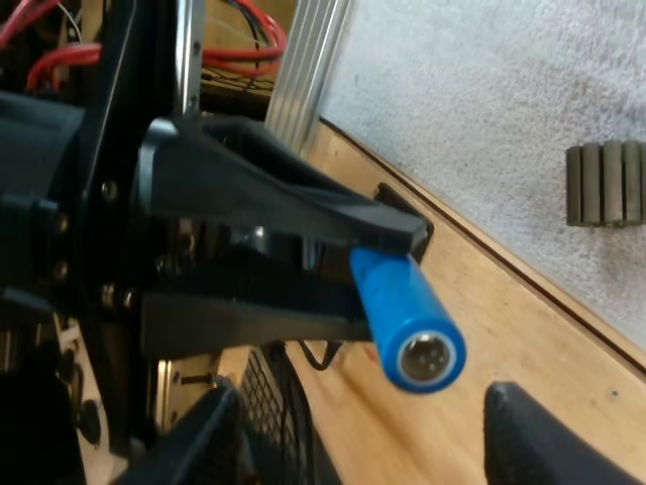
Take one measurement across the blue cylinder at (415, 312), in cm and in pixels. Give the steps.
Actual size ≈ 1.7 cm
Opposite edges: (371, 327), (441, 305)
Size in the image = √((441 - 371)² + (327 - 305)²) = 73 px
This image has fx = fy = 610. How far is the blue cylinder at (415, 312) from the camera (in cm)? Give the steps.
Depth = focal length × actual size / size in the image = 610 × 1.7 / 73 = 14.2 cm
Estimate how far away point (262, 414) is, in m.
0.68
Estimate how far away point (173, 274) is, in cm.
18.9
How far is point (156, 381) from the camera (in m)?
0.21
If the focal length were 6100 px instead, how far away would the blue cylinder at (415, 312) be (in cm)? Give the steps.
Depth = focal length × actual size / size in the image = 6100 × 1.7 / 73 = 142.1 cm
